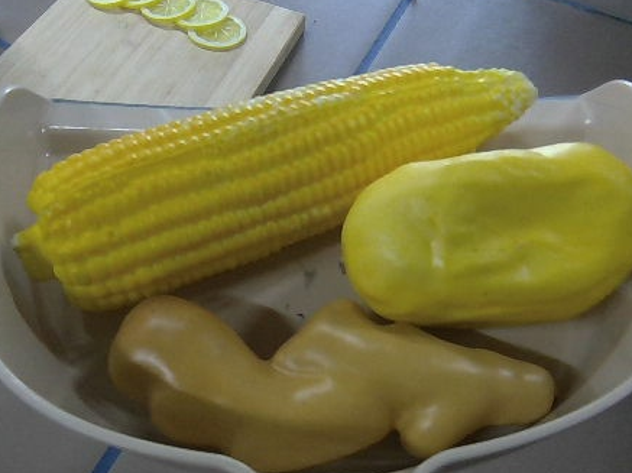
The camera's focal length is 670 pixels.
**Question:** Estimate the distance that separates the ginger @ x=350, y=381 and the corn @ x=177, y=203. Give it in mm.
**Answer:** 74 millimeters

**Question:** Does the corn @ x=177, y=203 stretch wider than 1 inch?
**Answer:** yes

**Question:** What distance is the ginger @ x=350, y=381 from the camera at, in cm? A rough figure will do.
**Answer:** 18 centimeters

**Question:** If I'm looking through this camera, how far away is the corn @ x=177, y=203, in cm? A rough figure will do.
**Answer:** 20 centimeters

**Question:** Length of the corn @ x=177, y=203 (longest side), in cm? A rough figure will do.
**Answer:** 18 centimeters

